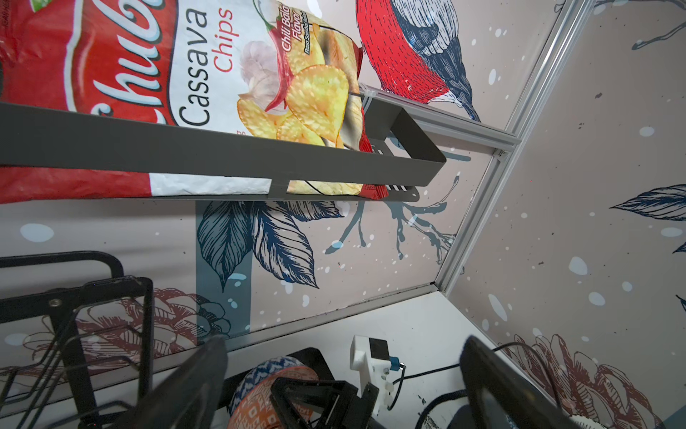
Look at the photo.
remaining end effector advance to the salmon-orange patterned bowl at (x=255, y=405): 8.6 cm.
EE-frame vertical error the salmon-orange patterned bowl at (x=255, y=405): Down 20.9 cm.
required lateral move for the salmon-orange patterned bowl at (x=255, y=405): Left.
